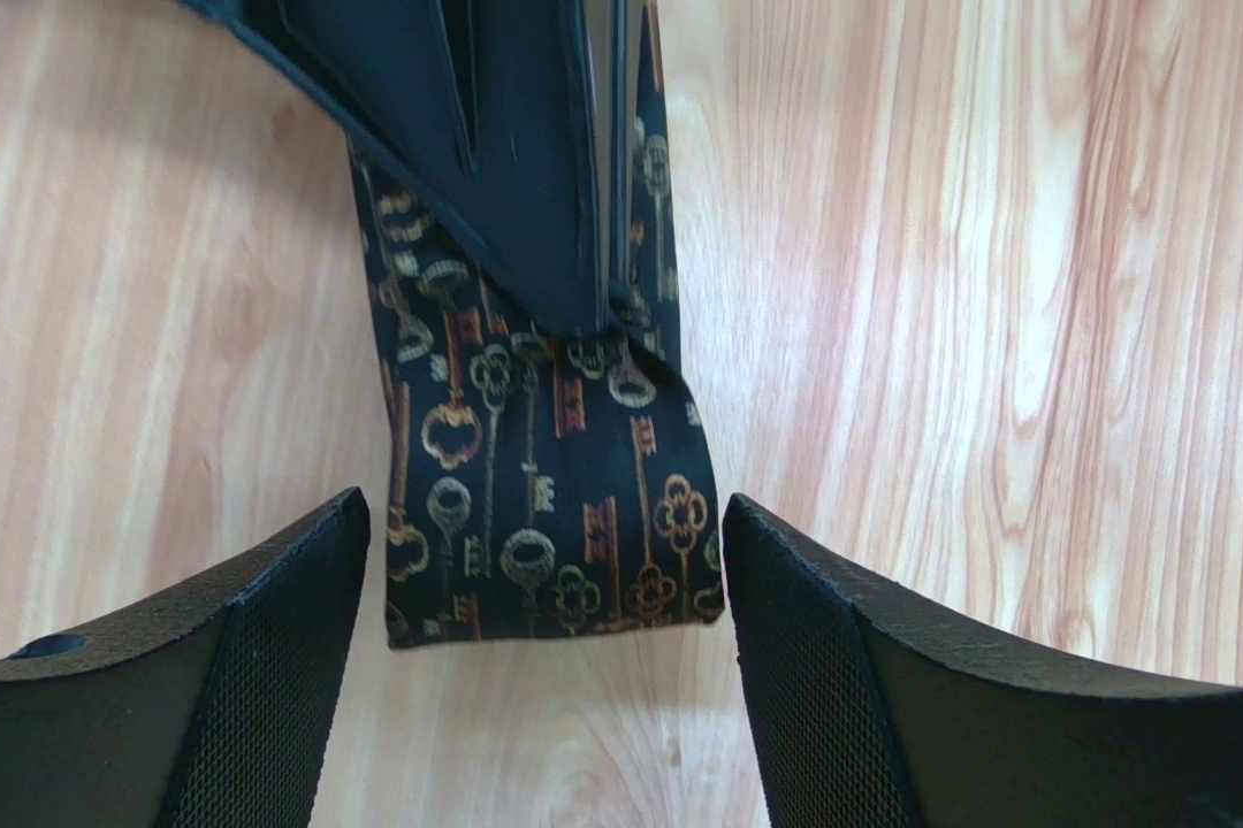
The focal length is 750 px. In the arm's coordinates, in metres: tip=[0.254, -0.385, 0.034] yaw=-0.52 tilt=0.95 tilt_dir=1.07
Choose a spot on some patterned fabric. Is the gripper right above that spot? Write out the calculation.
Patterned fabric: at (550, 469)
Going straight down, the gripper lands at: (544, 516)
Error right in the image ≈ 0.002 m
Error up in the image ≈ 0.009 m
Image right, in the arm's axes = (cos(yaw), sin(yaw)) = (cos(-0.52), sin(-0.52)) = (0.868, -0.497)
Image up, in the arm's axes = (-sin(yaw), cos(yaw)) = (0.497, 0.868)
Move = error right × image right + error up × image up = 0.002 × (0.868, -0.497) + 0.009 × (0.497, 0.868) = (0.006, 0.007) m
Target = tip + move = (0.254, -0.385) + (0.006, 0.007) = (0.260, -0.378) m
Length of the move = √(0.006² + 0.007²) = 0.009 m
Lined up (within 0.02 m)? 0.009 < 0.02, so yes
